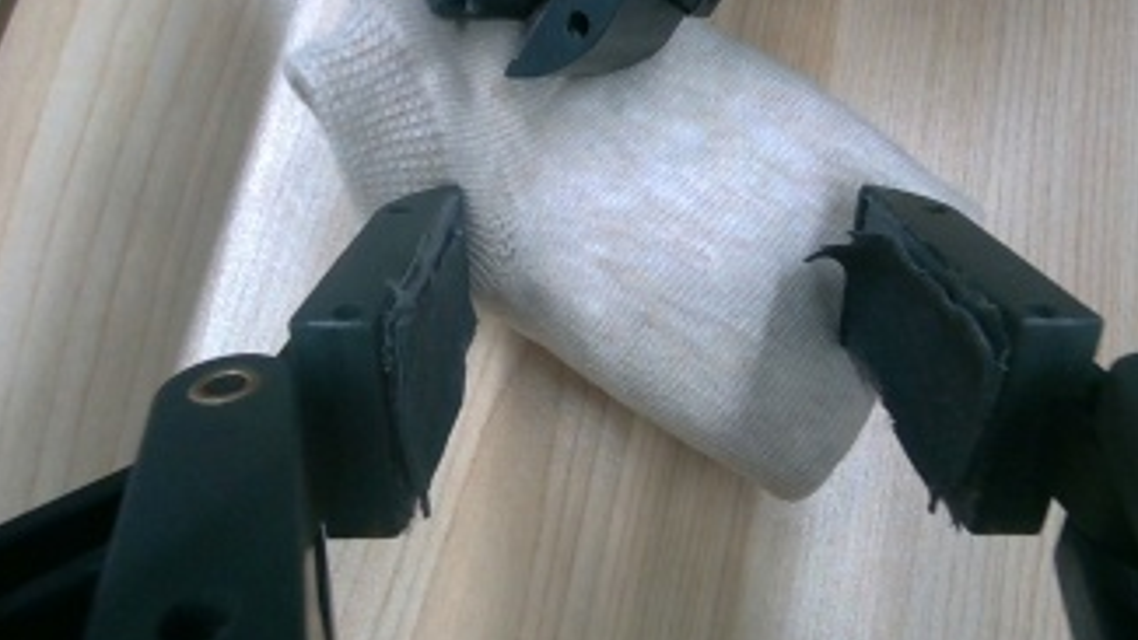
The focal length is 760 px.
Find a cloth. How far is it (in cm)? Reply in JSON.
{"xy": [670, 246], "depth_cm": 9.9}
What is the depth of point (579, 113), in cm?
10.3
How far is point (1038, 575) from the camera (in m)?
0.123
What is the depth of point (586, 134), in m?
0.102
